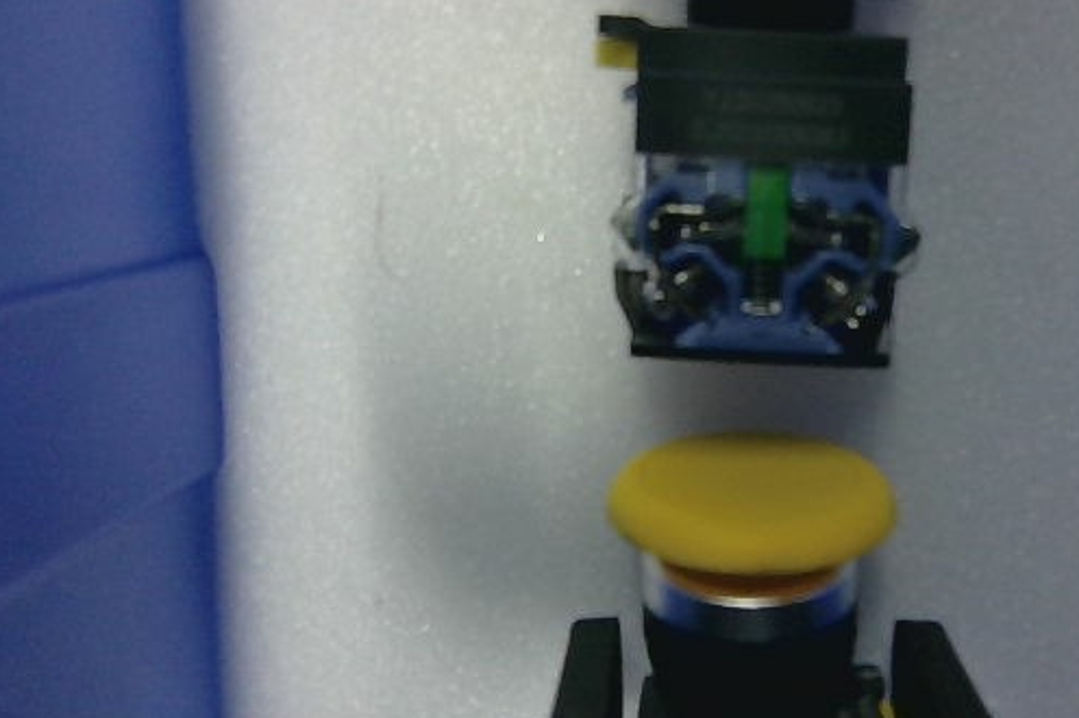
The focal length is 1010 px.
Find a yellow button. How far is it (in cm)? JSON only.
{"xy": [734, 505], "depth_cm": 12.8}
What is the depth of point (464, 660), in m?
0.162
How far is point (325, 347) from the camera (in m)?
0.153
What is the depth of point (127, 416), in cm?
13.2
